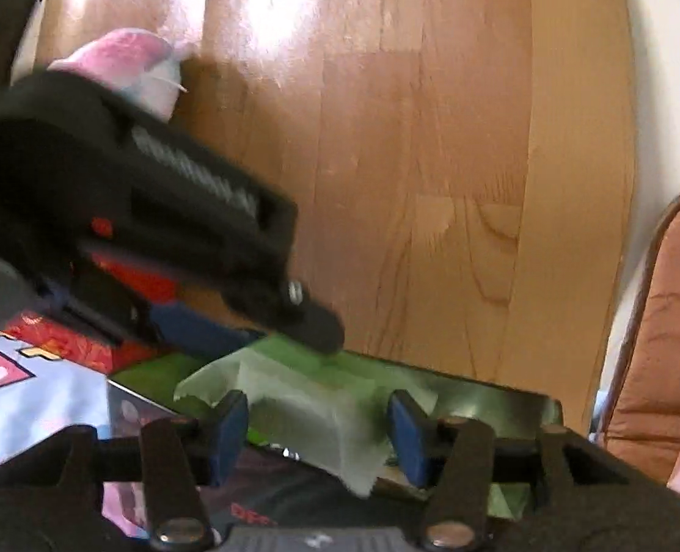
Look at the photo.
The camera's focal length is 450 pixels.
Question: Say whether the spot at (401,312) is located less than 20 cm from the camera that shot this. Return JSON.
Answer: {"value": false}

Question: What's the as-the-crow-flies distance from the dark box located at (498,395) to the spot at (402,52), in cm? Return JSON.
Answer: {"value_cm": 27.4}

Question: Find the distance between the plush toy located at (126,66) and the camera. Report lengths in cm. Return JSON.
Answer: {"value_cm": 33.6}

